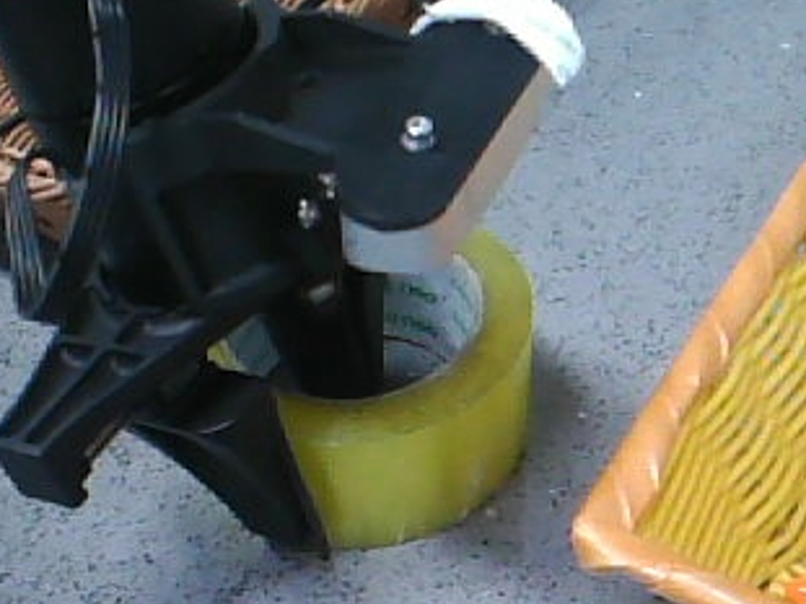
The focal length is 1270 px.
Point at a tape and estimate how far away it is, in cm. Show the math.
Location: (403, 462)
Endpoints: (299, 463), (529, 344)
Apparent span = sqrt((529 - 299)^2 + (463 - 344)^2) = 259 px
Actual span ≈ 7.5 cm
Distance = focal length * actual span / apparent span = 1270 * 7.5 / 259 = 36.8 cm
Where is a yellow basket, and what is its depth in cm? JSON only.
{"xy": [765, 470], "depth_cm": 34.6}
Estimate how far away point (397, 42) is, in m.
0.277
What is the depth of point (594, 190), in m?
0.491
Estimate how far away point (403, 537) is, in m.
0.378
